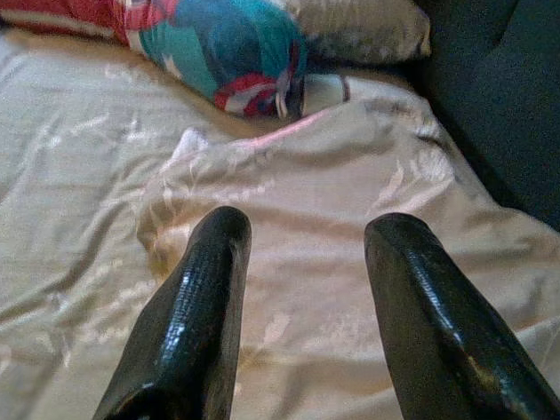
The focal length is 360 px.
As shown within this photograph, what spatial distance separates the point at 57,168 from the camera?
1.816 feet

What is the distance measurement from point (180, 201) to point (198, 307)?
361 millimetres

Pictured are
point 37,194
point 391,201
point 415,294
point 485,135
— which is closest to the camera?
point 415,294

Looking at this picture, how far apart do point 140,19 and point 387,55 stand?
0.53 m

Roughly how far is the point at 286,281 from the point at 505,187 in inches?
17.74

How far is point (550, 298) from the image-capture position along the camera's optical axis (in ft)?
1.01

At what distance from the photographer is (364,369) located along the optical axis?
26.5 centimetres

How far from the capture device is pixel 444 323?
62 mm

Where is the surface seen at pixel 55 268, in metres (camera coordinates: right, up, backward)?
(-0.274, -0.072, -0.434)

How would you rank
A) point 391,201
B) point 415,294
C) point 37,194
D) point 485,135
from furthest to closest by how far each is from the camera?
point 485,135 → point 37,194 → point 391,201 → point 415,294

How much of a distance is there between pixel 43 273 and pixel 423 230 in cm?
47.1

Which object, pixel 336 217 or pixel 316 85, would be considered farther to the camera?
pixel 316 85

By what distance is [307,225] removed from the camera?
14.72 inches

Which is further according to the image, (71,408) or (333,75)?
(333,75)

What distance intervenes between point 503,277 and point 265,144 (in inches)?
11.80

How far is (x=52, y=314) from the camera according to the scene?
1.290 feet

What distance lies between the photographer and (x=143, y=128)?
642 mm

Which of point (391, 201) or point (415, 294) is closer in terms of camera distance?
point (415, 294)

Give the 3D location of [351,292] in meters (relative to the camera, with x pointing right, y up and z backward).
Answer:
(0.064, -0.074, -0.318)

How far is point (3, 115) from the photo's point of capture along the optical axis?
62.5cm

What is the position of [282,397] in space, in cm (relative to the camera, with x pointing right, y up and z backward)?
(0.2, -13.4, -25.4)

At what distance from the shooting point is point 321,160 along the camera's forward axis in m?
0.45

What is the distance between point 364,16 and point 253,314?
2.293 ft
